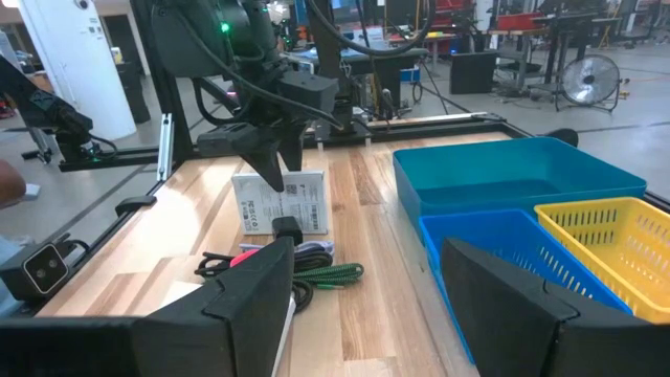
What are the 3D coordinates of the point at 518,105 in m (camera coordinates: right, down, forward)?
(2.159, -1.023, 4.028)

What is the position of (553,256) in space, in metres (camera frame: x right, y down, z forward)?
(0.192, 0.058, 0.301)

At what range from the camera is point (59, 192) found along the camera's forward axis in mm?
2709

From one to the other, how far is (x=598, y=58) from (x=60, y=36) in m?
5.312

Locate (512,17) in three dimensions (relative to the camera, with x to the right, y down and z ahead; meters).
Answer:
(1.897, -1.885, 3.656)

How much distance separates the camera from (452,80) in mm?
3949

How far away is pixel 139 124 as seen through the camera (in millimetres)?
4126

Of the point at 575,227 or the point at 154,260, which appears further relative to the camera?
the point at 154,260

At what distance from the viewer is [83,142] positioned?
75.0 centimetres

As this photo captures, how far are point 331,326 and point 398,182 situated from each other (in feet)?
0.829

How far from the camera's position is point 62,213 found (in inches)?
92.65

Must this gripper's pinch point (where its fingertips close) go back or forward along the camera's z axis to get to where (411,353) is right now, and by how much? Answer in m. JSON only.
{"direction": "forward", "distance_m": 0.172}

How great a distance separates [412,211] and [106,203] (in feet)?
8.923

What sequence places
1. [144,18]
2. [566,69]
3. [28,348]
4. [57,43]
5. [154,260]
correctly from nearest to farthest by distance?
1. [28,348]
2. [154,260]
3. [144,18]
4. [57,43]
5. [566,69]

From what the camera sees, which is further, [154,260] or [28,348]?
[154,260]

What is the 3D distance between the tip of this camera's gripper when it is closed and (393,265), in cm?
28.8

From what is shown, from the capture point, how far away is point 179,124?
0.740 metres

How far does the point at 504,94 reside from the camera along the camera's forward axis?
417.3cm

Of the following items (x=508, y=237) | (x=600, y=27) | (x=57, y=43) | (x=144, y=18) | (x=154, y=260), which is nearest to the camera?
(x=508, y=237)

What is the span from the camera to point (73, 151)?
2.463 feet

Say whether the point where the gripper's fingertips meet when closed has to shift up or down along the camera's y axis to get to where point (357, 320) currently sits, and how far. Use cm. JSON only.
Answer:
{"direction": "down", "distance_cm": 10.3}

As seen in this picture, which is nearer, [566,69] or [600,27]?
[566,69]

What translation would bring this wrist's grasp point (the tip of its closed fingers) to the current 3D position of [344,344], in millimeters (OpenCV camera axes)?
(-4, 114, 186)

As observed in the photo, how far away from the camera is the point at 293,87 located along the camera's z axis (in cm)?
34.4

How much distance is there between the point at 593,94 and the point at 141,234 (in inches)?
174.26

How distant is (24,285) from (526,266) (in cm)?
52.1

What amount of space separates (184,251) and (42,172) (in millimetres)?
3747
